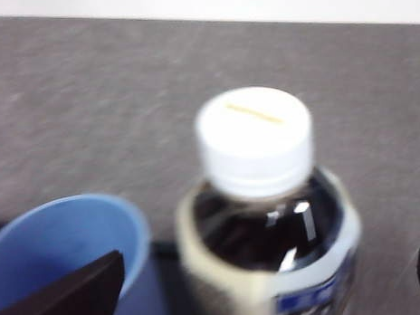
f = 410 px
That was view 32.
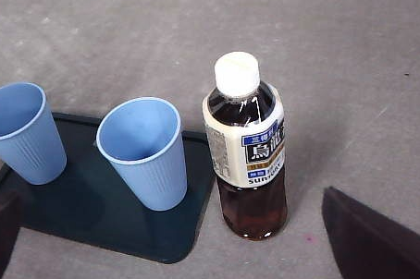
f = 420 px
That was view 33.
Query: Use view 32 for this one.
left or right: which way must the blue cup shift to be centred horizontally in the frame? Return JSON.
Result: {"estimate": "right"}
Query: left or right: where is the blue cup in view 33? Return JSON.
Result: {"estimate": "left"}
